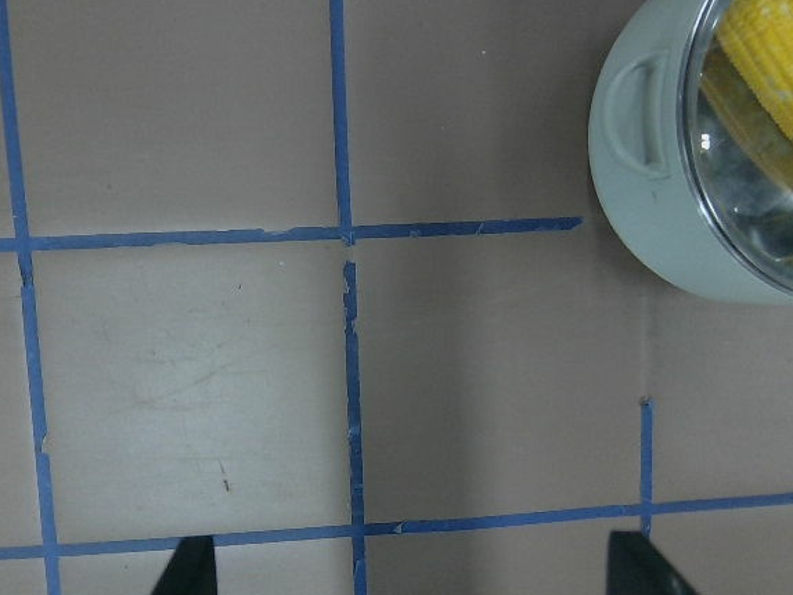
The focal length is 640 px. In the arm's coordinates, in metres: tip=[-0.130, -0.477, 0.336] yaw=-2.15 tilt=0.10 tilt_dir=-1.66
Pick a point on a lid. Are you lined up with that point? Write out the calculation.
Lid: pixel (738, 112)
Spot straight below the gripper: (339, 364)
Error right in the image ≈ 0.288 m
Error up in the image ≈ 0.180 m
Image right, in the arm's axes = (cos(yaw), sin(yaw)) = (cos(-2.15), sin(-2.15)) = (-0.547, -0.837)
Image up, in the arm's axes = (-sin(yaw), cos(yaw)) = (0.837, -0.547)
Move = error right × image right + error up × image up = 0.288 × (-0.547, -0.837) + 0.180 × (0.837, -0.547) = (-0.007, -0.340) m
Goal = tip + move = (-0.130, -0.477) + (-0.007, -0.340) = (-0.137, -0.817) m
Length of the move = √((-0.007)² + (-0.340)²) = 0.340 m
Lined up (within 0.02 m)? 0.340 ≥ 0.02, so no
